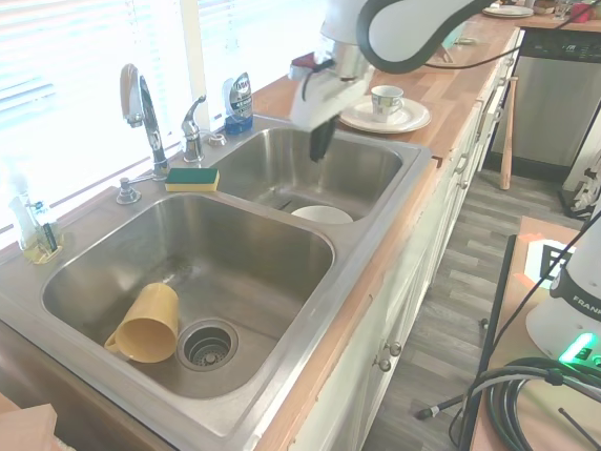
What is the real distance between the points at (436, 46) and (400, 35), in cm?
4.5
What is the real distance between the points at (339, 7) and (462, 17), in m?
0.18
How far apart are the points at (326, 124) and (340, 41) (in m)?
0.14
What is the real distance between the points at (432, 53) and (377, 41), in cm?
6.4
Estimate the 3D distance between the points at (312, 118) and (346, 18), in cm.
14.3
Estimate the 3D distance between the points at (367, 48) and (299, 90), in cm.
12.2
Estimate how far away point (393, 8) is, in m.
0.47
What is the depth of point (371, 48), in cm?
50.6
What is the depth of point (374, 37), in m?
0.49
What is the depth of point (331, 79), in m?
0.61
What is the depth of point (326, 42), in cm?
60.9
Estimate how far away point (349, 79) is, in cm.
64.0
